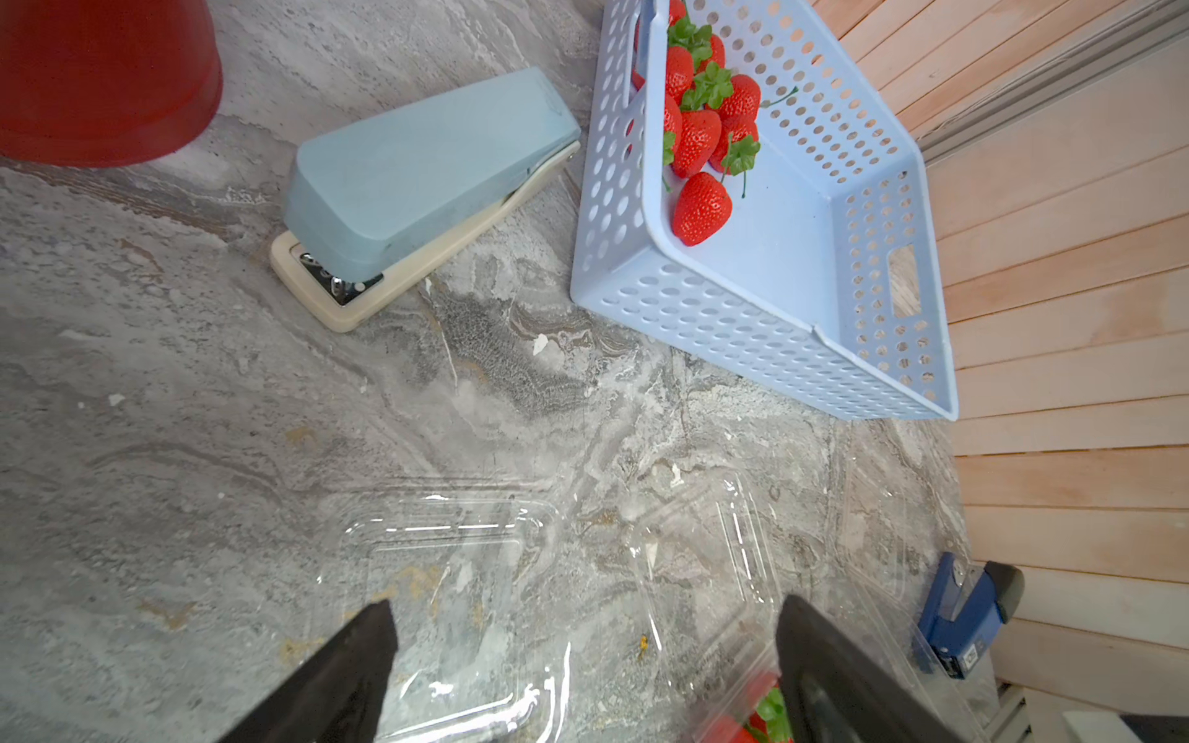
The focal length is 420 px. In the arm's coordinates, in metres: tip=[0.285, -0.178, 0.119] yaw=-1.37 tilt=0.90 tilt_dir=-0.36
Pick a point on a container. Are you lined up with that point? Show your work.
Container: at (786, 321)
Where the gripper would land, going straight down: (448, 560)
Offset right in the image ≈ 0.141 m
Offset up in the image ≈ 0.106 m
Image right, in the arm's axes = (cos(yaw), sin(yaw)) = (cos(-1.37), sin(-1.37)) = (0.199, -0.980)
Image up, in the arm's axes = (-sin(yaw), cos(yaw)) = (0.980, 0.199)
Move = offset right × image right + offset up × image up = 0.141 × (0.199, -0.980) + 0.106 × (0.980, 0.199) = (0.132, -0.117) m
Target = tip + move = (0.285, -0.178) + (0.132, -0.117) = (0.417, -0.295) m
Distance to move = √(0.132² + (-0.117)²) = 0.176 m
Lined up (within 0.02 m)? 0.176 ≥ 0.02, so no
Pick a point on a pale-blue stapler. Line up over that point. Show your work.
Pale-blue stapler: at (402, 184)
Where the gripper would land, going straight down: (448, 560)
Offset right in the image ≈ -0.042 m
Offset up in the image ≈ 0.116 m
Image right, in the arm's axes = (cos(yaw), sin(yaw)) = (cos(-1.37), sin(-1.37)) = (0.199, -0.980)
Image up, in the arm's axes = (-sin(yaw), cos(yaw)) = (0.980, 0.199)
Move = offset right × image right + offset up × image up = -0.042 × (0.199, -0.980) + 0.116 × (0.980, 0.199) = (0.105, 0.064) m
Target = tip + move = (0.285, -0.178) + (0.105, 0.064) = (0.390, -0.114) m
Distance to move = √(0.105² + 0.064²) = 0.123 m
Already lined up (within 0.02 m)? 0.123 ≥ 0.02, so no
